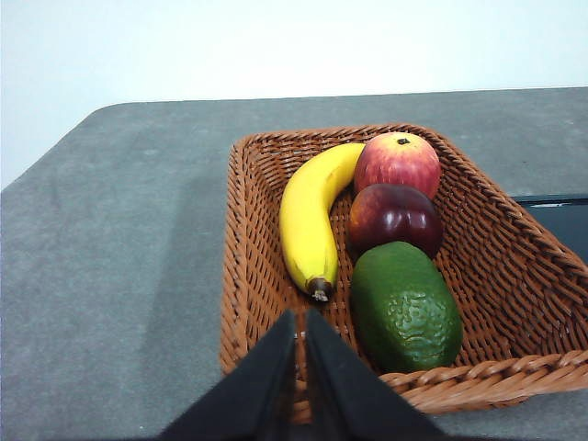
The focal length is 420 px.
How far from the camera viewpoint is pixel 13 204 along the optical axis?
0.41 metres

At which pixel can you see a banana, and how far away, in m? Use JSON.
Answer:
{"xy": [312, 220], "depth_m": 0.292}

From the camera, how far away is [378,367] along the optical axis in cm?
23.0

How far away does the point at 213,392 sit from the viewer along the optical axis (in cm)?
7.9

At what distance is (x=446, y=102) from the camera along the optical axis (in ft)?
2.26

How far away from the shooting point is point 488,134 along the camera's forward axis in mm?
563

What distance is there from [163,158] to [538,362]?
1.473 ft

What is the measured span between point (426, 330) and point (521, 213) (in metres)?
0.12

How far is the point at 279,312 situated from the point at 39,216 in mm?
275

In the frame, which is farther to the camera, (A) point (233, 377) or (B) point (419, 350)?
(B) point (419, 350)

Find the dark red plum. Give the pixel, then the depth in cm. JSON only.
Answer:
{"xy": [396, 216], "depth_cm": 27.5}

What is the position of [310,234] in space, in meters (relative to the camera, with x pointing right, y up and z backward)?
(0.006, -0.009, -0.279)

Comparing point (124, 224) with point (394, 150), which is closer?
point (394, 150)

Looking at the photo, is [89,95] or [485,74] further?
[485,74]

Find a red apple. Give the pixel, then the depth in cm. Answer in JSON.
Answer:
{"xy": [398, 163], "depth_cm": 32.2}

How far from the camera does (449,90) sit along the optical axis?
0.76 m

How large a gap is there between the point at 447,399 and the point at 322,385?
0.323 ft

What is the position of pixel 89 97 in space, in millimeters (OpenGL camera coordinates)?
(-348, 203, -691)

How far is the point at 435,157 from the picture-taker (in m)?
0.34

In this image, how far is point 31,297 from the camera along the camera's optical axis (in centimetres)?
30.0

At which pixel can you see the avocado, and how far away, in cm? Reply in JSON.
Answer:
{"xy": [405, 307], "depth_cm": 20.9}
